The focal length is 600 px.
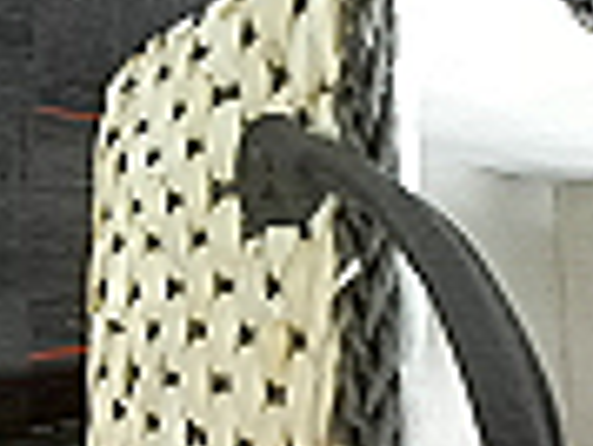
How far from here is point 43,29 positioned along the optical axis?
87.3 cm

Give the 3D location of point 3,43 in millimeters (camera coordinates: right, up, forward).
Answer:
(-374, 231, 837)

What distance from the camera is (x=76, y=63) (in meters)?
0.902

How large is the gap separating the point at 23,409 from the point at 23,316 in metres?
0.123

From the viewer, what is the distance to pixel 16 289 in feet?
2.731

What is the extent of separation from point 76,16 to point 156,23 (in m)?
0.123

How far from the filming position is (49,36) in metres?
0.877

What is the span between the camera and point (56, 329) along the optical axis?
862mm

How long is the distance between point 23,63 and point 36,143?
105 mm

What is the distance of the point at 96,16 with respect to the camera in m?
0.923

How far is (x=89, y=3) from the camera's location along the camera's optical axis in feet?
3.013

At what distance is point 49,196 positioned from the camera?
868 millimetres

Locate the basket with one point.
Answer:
[223,296]

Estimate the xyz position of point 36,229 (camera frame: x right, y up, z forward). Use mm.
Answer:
(-345, -11, 853)
